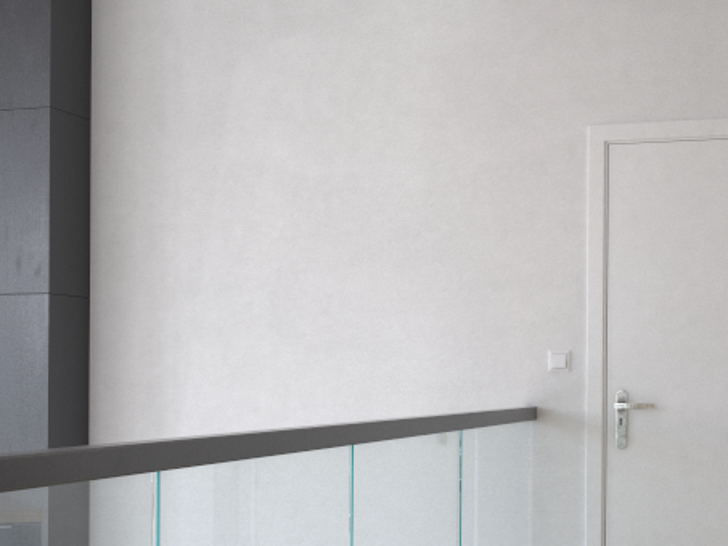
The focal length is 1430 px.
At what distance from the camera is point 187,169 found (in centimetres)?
580

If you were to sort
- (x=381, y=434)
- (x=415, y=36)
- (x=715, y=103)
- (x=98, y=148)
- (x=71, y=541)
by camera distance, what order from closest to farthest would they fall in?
(x=71, y=541) < (x=381, y=434) < (x=715, y=103) < (x=415, y=36) < (x=98, y=148)

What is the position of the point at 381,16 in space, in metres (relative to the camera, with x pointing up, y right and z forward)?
(0.98, 0.07, 5.57)

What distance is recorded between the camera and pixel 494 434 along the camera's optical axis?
4.72 meters

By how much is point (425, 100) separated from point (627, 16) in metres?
0.81

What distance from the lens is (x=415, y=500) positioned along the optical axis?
3854 millimetres

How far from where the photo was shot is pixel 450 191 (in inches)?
214

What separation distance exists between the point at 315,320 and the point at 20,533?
3.59 meters

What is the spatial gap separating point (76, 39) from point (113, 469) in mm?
3924

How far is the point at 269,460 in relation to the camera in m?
2.88

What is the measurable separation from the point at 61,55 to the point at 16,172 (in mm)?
503

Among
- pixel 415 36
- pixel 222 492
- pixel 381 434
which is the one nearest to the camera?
pixel 222 492

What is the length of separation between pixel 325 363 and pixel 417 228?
63 cm

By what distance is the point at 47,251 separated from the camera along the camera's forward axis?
5.62 metres

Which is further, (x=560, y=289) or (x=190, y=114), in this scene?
(x=190, y=114)

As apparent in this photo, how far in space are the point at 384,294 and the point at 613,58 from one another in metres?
1.22

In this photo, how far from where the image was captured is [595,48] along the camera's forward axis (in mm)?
5297

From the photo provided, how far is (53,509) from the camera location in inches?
82.5

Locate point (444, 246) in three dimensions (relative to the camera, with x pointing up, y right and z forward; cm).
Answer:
(10, 30, 543)

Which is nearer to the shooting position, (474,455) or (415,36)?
(474,455)

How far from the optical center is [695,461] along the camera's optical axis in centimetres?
507

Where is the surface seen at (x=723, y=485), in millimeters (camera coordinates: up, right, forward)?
(-757, 1279, 5031)
